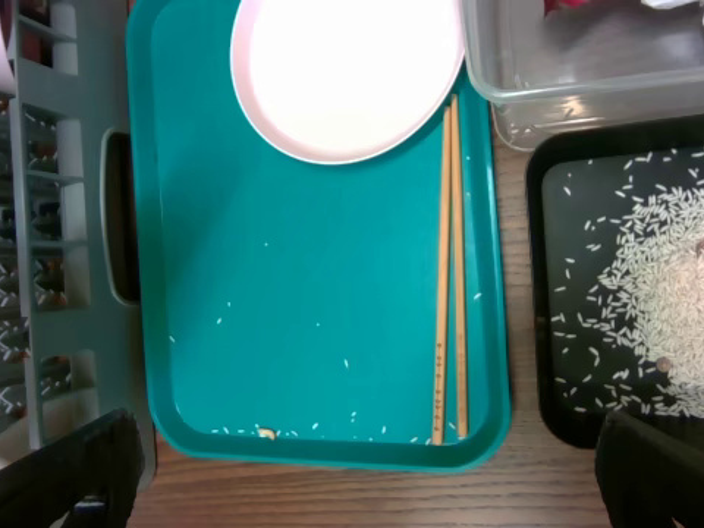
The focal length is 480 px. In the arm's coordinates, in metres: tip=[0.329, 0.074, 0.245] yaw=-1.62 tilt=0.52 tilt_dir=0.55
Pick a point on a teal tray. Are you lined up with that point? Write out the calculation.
Teal tray: at (288, 242)
Spot straight below the gripper: (478, 310)
Offset right in the picture ≈ -0.150 m
Offset up in the picture ≈ 0.049 m
Picture right, in the arm's axes = (cos(yaw), sin(yaw)) = (cos(-1.62), sin(-1.62)) = (-0.049, -0.999)
Picture up, in the arm's axes = (-sin(yaw), cos(yaw)) = (0.999, -0.049)
Move = offset right × picture right + offset up × picture up = -0.150 × (-0.049, -0.999) + 0.049 × (0.999, -0.049) = (0.056, 0.147) m
Target = tip + move = (0.329, 0.074) + (0.056, 0.147) = (0.385, 0.221) m
Distance to move = √(0.056² + 0.147²) = 0.157 m
Lined up (within 0.02 m)? 0.157 ≥ 0.02, so no
